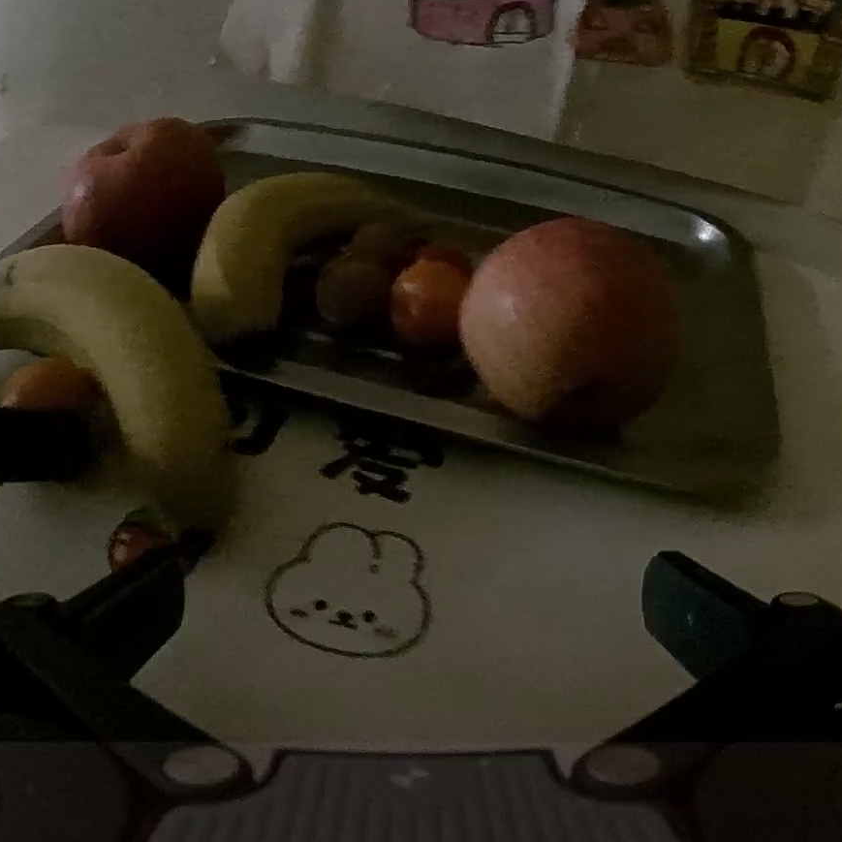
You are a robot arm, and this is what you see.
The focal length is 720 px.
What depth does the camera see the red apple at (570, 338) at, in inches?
7.4 in
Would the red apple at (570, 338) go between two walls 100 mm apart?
yes
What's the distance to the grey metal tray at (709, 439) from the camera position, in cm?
21.8 cm
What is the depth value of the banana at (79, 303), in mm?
198 mm
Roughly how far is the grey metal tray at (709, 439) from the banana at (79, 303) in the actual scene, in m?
0.201 m
